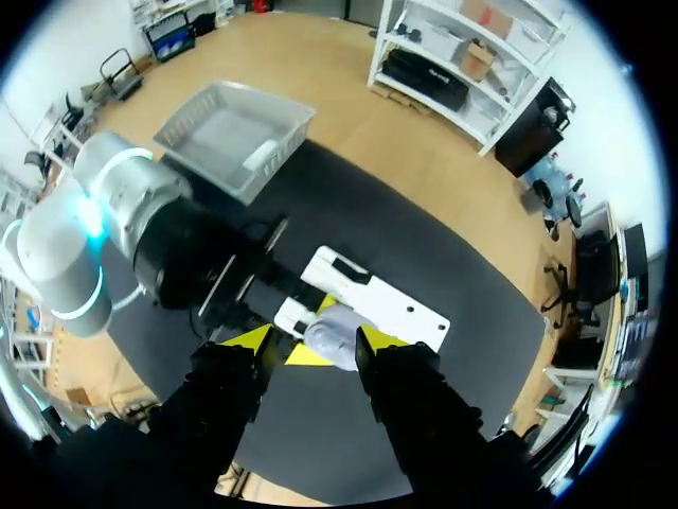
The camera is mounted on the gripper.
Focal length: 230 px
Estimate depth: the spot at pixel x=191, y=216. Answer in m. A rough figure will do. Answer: 0.11 m
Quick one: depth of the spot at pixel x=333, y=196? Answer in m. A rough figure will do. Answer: 0.44 m
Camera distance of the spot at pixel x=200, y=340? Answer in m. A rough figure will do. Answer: 0.35 m
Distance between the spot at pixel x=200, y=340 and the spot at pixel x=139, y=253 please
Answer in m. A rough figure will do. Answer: 0.33 m
